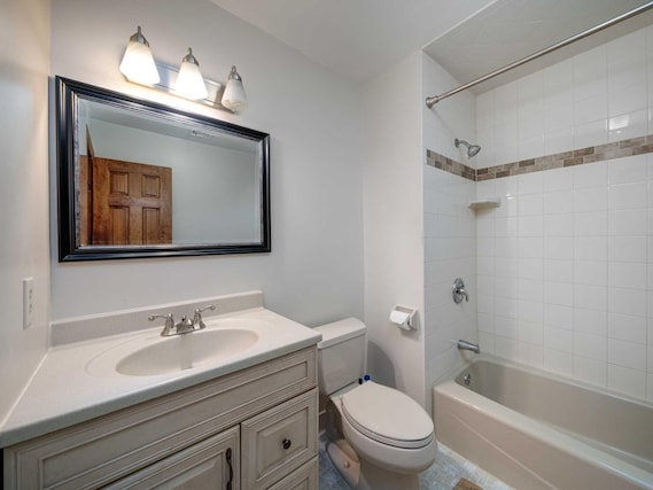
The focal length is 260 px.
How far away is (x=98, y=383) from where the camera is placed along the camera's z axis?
2.40 ft

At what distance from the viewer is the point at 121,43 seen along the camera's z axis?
110cm

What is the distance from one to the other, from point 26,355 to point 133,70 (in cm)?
101

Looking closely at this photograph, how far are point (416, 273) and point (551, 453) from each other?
1.01 m

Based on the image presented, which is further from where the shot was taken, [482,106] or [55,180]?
[482,106]

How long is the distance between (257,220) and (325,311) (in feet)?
2.35

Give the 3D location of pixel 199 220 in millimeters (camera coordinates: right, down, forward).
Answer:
(-586, -112, 1266)

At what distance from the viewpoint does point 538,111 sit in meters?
1.69

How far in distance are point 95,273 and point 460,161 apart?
2.13 meters

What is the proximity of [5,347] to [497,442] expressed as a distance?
6.30ft

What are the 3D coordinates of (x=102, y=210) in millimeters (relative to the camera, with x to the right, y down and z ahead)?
(-847, -131, 1058)

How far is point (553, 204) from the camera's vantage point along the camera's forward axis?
164 centimetres

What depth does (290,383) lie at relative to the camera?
0.99m

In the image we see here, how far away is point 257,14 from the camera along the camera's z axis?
4.44 feet

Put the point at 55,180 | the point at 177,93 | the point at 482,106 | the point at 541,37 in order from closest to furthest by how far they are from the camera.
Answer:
the point at 55,180 → the point at 177,93 → the point at 541,37 → the point at 482,106

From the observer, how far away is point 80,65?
103 cm

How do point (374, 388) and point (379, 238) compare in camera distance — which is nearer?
point (374, 388)

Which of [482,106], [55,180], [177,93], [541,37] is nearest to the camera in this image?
[55,180]

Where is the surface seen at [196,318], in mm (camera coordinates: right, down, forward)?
(-545, 314, 1157)

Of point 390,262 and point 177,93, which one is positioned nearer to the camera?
point 177,93

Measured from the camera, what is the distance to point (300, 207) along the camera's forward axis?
159 cm

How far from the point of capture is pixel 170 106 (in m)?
1.19

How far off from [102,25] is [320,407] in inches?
79.5
